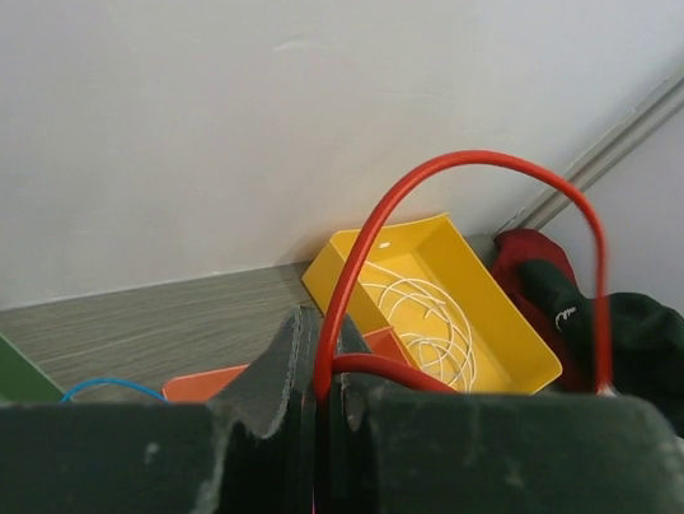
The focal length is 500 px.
Where along the depth axis is the yellow tray at x=515, y=322, counting from the camera? 50.8 cm
Find the distance between the surface at x=1, y=141 and the camera. 21.6 cm
What is the depth value of the surface at x=98, y=309? 33.7 cm
what is distance of the surface at x=219, y=56 to the camera 23.9 cm
